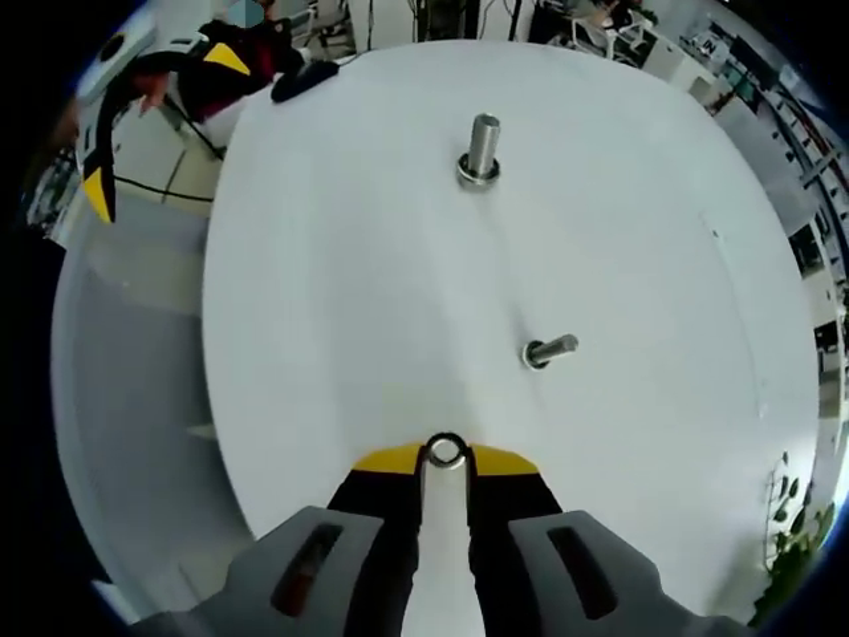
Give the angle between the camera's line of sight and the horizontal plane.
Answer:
76°
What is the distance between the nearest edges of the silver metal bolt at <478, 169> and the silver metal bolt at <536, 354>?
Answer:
124 millimeters
